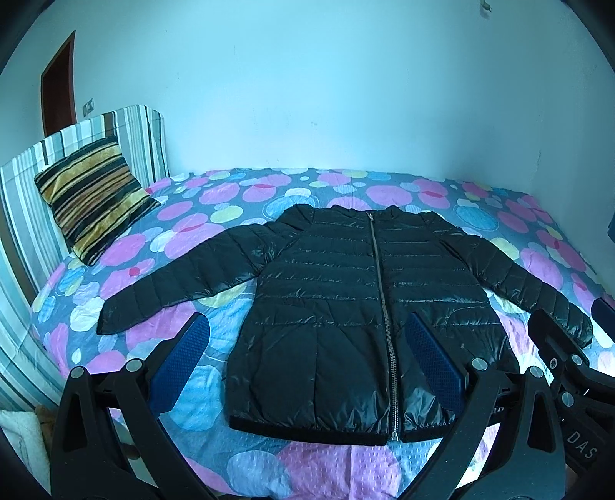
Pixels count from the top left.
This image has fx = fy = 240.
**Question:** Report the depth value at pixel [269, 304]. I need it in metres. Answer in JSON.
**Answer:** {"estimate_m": 0.364}

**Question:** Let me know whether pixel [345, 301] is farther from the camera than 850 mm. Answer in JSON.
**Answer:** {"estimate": false}

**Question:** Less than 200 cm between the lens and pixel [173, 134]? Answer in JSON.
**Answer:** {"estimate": true}

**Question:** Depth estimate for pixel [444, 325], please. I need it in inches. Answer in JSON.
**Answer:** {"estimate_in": 12.0}

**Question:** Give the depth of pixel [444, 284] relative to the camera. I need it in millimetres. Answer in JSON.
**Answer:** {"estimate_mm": 381}

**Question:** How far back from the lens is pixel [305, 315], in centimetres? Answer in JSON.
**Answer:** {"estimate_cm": 33.4}

